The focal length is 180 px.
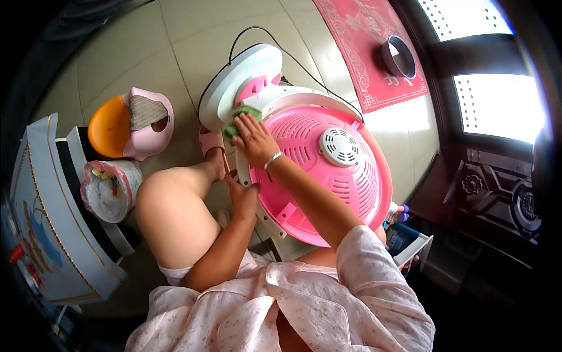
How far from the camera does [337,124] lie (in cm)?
51.7

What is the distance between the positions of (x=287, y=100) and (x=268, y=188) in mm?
295

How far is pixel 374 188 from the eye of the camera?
48.5 cm

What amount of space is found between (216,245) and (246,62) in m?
0.461

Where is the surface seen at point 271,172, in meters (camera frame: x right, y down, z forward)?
(-0.003, -0.002, 0.386)

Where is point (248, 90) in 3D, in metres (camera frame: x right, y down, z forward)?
(-0.071, -0.241, 0.488)

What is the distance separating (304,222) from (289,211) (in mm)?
57

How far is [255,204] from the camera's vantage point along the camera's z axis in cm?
38.2

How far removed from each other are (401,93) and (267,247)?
1.357 meters

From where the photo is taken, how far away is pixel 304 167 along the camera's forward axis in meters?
0.438

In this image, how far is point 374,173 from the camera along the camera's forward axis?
19.46 inches

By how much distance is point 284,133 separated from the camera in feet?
1.666

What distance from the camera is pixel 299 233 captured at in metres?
0.457

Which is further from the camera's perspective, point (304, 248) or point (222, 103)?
point (304, 248)

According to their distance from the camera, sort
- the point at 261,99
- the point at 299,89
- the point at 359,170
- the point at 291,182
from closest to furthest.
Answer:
the point at 291,182 → the point at 359,170 → the point at 261,99 → the point at 299,89

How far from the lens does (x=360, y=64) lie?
0.827 m

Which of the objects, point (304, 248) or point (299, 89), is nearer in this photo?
point (299, 89)

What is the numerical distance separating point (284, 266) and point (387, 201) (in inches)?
16.84

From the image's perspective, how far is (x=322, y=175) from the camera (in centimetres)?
43.1

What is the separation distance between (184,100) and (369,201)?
2.547 ft

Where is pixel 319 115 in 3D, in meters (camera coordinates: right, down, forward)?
(0.148, -0.183, 0.545)

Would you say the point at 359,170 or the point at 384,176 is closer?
the point at 359,170

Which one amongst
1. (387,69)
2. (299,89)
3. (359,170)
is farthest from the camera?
(387,69)
